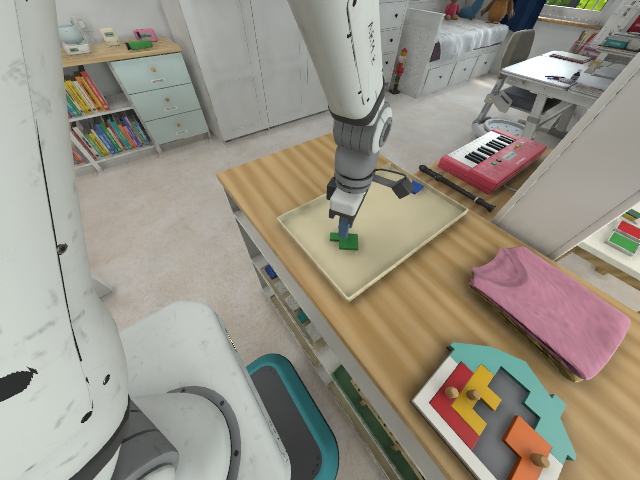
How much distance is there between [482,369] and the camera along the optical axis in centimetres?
36.1

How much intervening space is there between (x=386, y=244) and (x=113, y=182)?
232.7cm

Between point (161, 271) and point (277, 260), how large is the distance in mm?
1070

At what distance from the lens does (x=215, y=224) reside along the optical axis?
1609 millimetres

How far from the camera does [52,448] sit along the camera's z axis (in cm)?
8.7

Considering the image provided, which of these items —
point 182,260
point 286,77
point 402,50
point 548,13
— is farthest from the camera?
point 548,13

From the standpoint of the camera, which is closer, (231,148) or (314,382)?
(314,382)

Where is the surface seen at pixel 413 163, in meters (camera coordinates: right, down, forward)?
(0.869, -0.711, 2.129)

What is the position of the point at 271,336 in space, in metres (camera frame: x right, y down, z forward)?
(-0.243, 0.484, 1.149)

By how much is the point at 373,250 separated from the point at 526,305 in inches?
11.36

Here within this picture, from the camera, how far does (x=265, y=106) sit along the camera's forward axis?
2250 millimetres

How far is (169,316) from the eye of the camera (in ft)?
1.28

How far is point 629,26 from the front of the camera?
1.47m

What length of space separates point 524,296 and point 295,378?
0.75 metres

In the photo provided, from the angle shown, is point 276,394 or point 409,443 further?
point 276,394

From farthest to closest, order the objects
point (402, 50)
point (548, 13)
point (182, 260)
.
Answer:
point (548, 13) → point (402, 50) → point (182, 260)

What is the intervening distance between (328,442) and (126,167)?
2492mm

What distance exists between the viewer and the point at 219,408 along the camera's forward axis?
312 millimetres

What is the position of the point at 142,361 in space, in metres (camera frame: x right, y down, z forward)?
(-0.268, 0.184, 0.346)

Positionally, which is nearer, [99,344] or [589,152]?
[99,344]

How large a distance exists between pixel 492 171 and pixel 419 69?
2802mm

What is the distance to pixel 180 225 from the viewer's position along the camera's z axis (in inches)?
62.87

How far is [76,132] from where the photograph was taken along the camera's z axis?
1.74m
